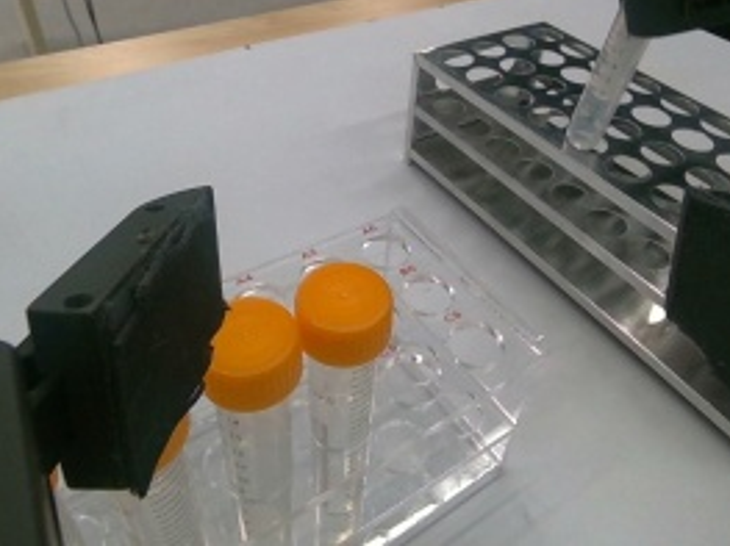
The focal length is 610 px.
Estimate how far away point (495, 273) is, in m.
0.307
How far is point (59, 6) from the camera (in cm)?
154.1
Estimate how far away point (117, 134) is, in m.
0.379
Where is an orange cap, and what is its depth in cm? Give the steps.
Position in the image: (345, 292)
Opposite edges: (344, 264), (344, 367)
Span in pixels = 367 - 264 = 103 px
True span: about 2.2 cm
Distance from the camera = focal length * true span / span in pixels = 610 * 2.2 / 103 = 13.0 cm
